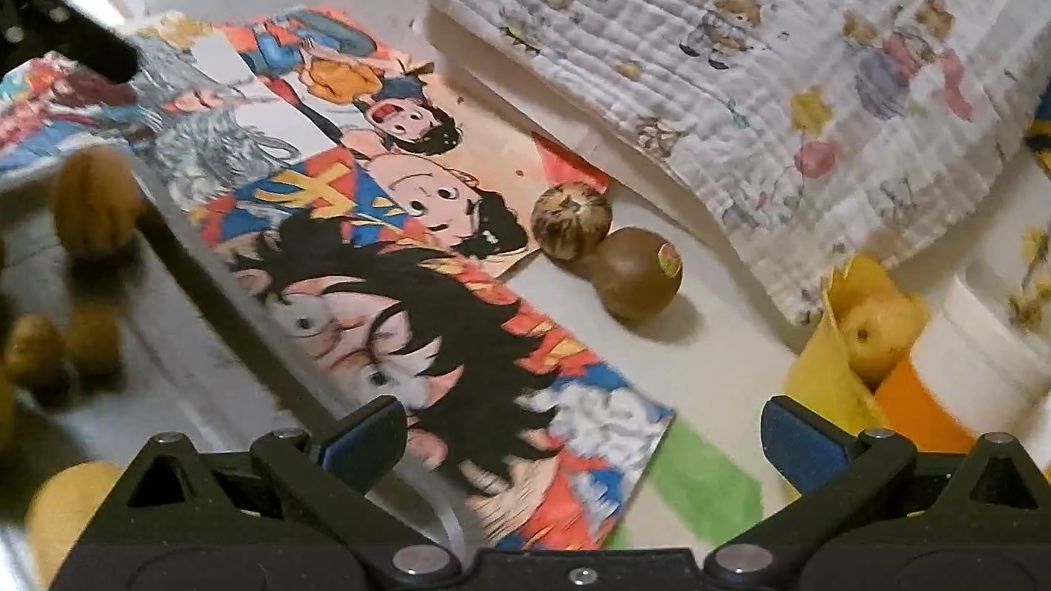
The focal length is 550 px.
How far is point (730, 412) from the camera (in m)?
0.318
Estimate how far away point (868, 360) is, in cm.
27.9
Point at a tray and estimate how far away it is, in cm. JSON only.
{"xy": [211, 370], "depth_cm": 18.7}
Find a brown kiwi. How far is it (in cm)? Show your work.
Location: (636, 270)
Edges: (607, 309), (663, 238)
Size in the image = sqrt((663 - 607)^2 + (309 - 238)^2) = 90 px
Real size: about 5.5 cm
Distance from the camera = focal length * real size / size in the image = 550 * 5.5 / 90 = 33.6 cm
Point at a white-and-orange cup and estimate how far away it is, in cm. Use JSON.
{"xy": [971, 377], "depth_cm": 20.7}
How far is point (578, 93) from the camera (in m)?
0.377
